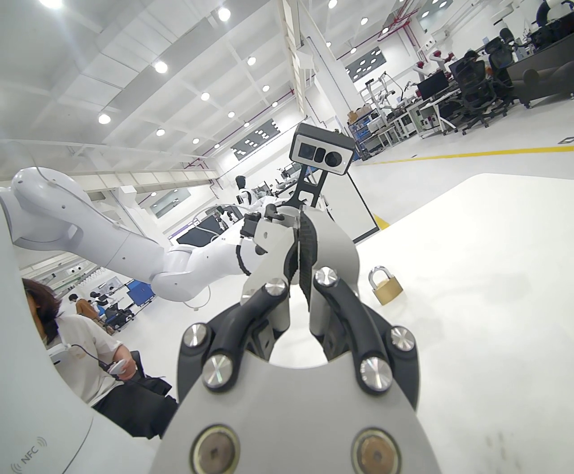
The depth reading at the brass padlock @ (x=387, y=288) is 36 cm.
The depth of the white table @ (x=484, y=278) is 29 cm.
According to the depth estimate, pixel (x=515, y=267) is 27 cm from the camera.
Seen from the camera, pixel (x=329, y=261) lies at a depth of 9 cm.
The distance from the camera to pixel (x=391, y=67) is 630 cm.
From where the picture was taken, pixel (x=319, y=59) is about 551 cm away.
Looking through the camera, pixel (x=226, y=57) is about 438 cm away.
